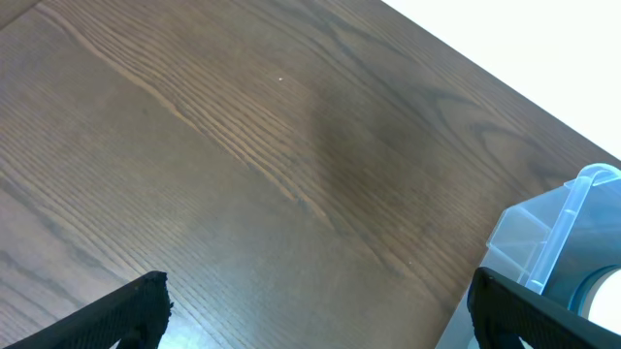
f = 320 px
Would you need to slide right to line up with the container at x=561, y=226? Yes
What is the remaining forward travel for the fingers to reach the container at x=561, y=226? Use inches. 6.7 in
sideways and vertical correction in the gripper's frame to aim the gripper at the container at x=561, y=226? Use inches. Right 9.2 in, down 3.9 in
